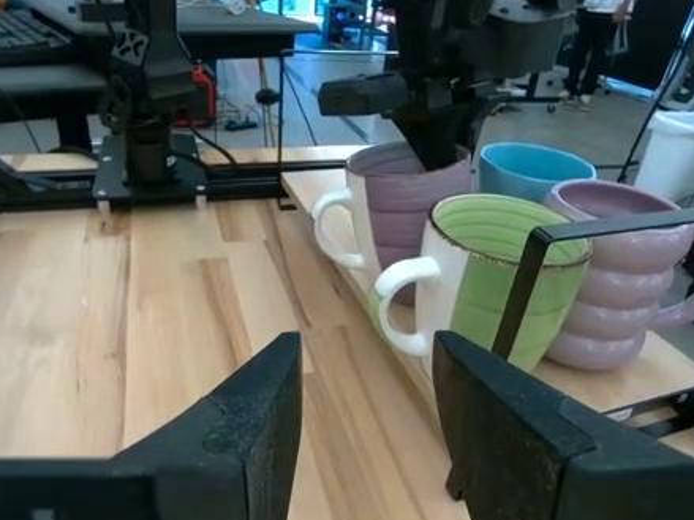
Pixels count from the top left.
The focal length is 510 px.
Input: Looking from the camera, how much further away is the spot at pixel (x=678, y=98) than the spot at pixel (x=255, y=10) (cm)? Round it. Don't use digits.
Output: One hundred seventy-four centimetres
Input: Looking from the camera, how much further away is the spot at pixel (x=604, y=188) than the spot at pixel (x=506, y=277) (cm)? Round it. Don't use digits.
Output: Ten centimetres
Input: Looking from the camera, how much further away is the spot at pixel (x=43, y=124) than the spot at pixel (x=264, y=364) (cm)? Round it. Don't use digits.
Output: Seventy-one centimetres
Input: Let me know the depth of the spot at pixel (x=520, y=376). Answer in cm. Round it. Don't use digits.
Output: Eight centimetres
